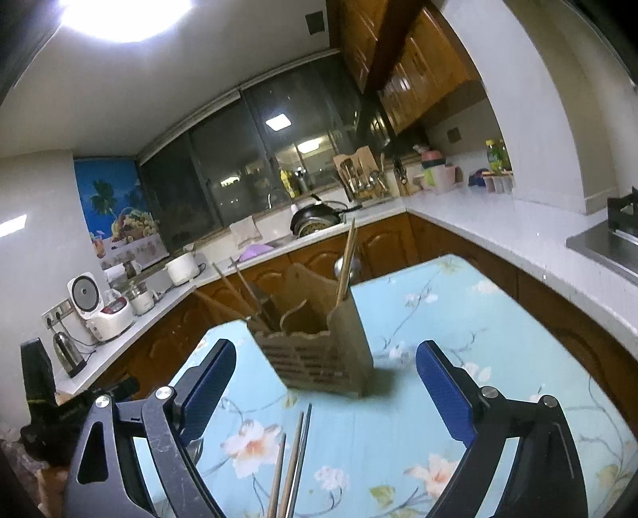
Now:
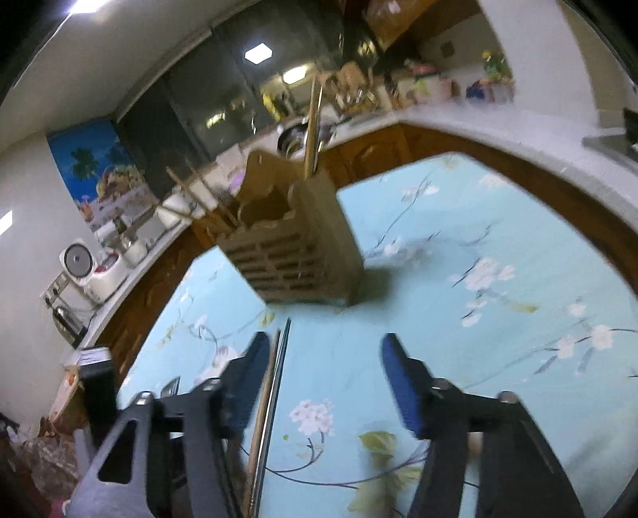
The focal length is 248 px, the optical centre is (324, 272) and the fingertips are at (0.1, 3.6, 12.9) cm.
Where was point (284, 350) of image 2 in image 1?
[307, 428]
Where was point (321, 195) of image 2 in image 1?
[348, 315]
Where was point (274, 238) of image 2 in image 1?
[308, 346]
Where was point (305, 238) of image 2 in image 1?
[335, 350]
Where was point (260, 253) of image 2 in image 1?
[294, 353]
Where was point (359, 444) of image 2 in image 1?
[368, 495]
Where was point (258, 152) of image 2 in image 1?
[296, 268]
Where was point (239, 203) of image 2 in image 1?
[277, 309]
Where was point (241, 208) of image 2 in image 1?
[283, 318]
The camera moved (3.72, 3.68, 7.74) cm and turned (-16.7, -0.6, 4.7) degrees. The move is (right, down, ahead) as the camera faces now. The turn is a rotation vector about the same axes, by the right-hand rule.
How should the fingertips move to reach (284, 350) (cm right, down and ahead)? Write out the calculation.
Same point in image 1: (307, 428)
Lens distortion: large, but it has little effect on this depth
With the camera's turn undone = (307, 428) rotated by (16.7, 0.6, -4.7) degrees = (320, 341)
Shift in x = 320 - 284 = 36 px
Pixels from centre = 320 - 324 = -4 px
Depth = (focal length × move right - pixels from centre × move ahead) / shift = (248 × 3.72 - (-4) × 7.74) / 36 = (922.56 - (-30.96)) / 36 = 953.52 / 36 = 26.5 cm
Right of the camera ≈ -4.4 cm
Down from the camera ≈ 8.7 cm
From the fingertips = (right, down, depth) - fingertips = (-4.4, 8.7, 26.5) - (0.1, 3.6, 12.9) = (-4.5, 5.1, 13.6) cm
Is that point where the fingertips would close? no
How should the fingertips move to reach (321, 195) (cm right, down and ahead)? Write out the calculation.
Same point in image 1: (348, 315)
Lens distortion: too large to triangulate
Estimated depth ≈ 22.7 cm
Right of the camera ≈ -0.2 cm
Down from the camera ≈ -7.4 cm
From the fingertips = (right, down, depth) - fingertips = (-0.2, -7.4, 22.7) - (0.1, 3.6, 12.9) = (-0.3, -11.0, 9.8) cm
Is that point where the fingertips would close? no
